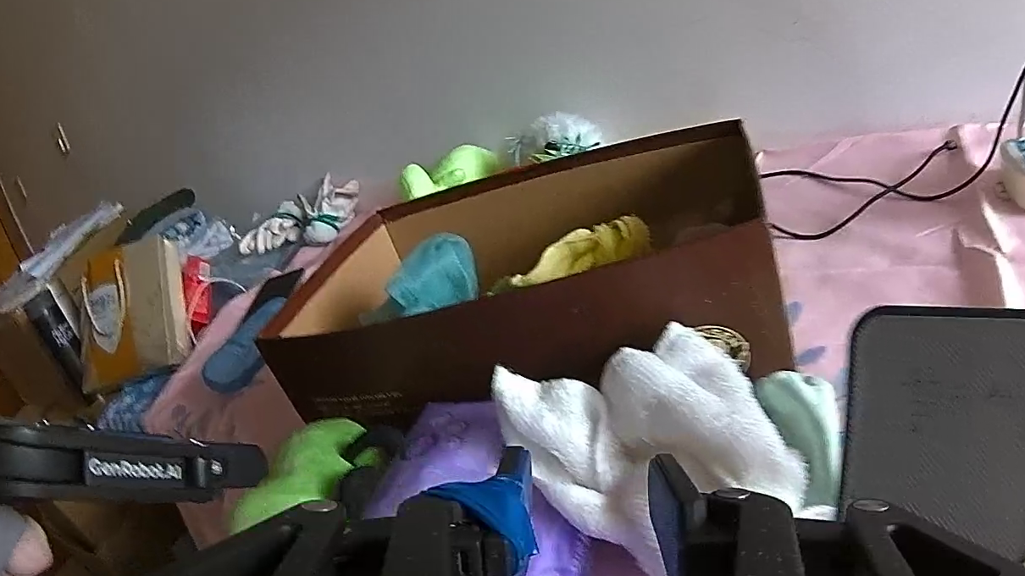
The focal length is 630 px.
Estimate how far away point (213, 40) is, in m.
0.870
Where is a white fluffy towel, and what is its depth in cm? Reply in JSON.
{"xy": [682, 398], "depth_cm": 24.2}
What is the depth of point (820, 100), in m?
0.645
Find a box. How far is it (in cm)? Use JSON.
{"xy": [711, 275], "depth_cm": 29.2}
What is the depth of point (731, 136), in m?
0.454
